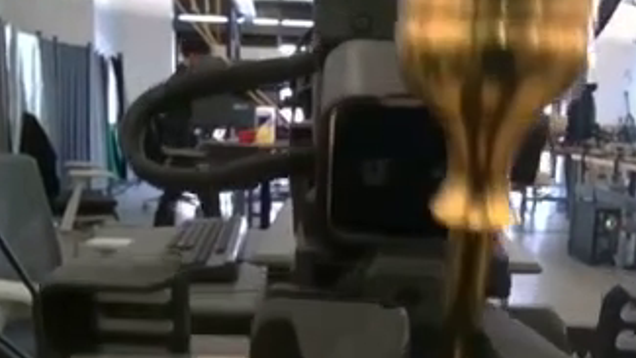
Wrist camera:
<question>Estimate the distance from the camera to the gold cup at 507,24. [cm]</question>
<answer>8 centimetres or so.</answer>
<question>Could you check which is nearer to the camera, the surface at 67,188 or the surface at 409,298?</question>
<answer>Going with the surface at 409,298.</answer>
<question>The surface at 194,30 farther than the surface at 499,210 by in cm?</question>
<answer>I'd say 529 centimetres.</answer>
